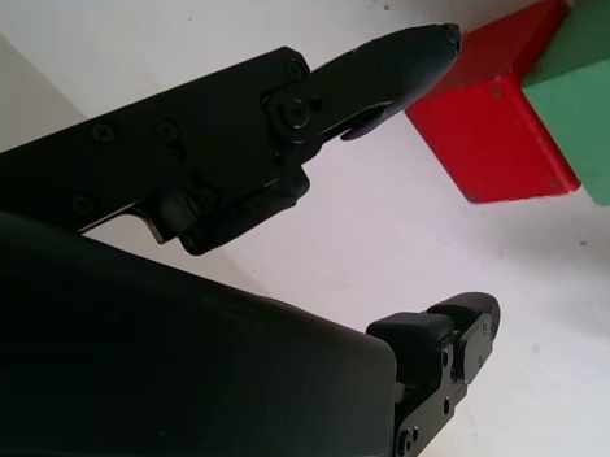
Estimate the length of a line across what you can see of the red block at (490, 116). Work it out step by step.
Real span ≈ 6.4 cm
Edge pixels: (485, 27), (496, 200)
Span in the image = sqrt((496 - 485)^2 + (200 - 27)^2) = 173 px
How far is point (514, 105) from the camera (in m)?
0.152
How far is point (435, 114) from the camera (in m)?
0.174
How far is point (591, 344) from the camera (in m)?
0.303
